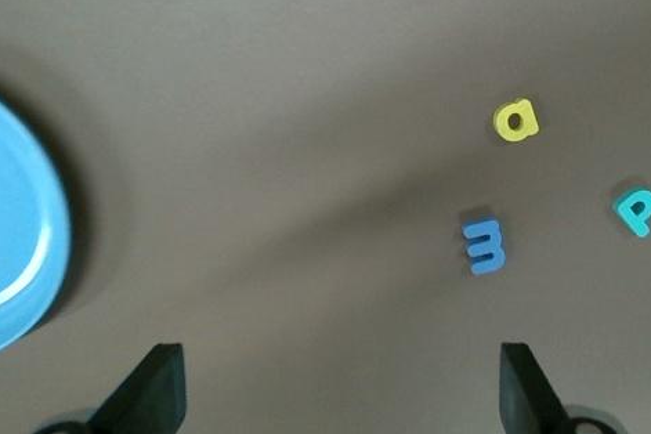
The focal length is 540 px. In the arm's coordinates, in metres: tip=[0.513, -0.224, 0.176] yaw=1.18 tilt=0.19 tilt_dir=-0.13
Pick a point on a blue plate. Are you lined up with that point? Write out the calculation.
Blue plate: at (0, 212)
Spot straight below the gripper: (346, 173)
Error right in the picture ≈ -0.214 m
Error up in the picture ≈ -0.014 m
Picture right, in the arm's axes = (cos(yaw), sin(yaw)) = (cos(1.18), sin(1.18)) = (0.381, 0.925)
Picture up, in the arm's axes = (-sin(yaw), cos(yaw)) = (-0.925, 0.381)
Move = error right · picture right + error up · picture up = -0.214 · (0.381, 0.925) + (-0.014) · (-0.925, 0.381) = (-0.069, -0.203) m
New position = tip + move = (0.513, -0.224) + (-0.069, -0.203) = (0.444, -0.427) m
Length of the move = √((-0.069)² + (-0.203)²) = 0.214 m
Lined up (within 0.02 m)? 0.214 ≥ 0.02, so no
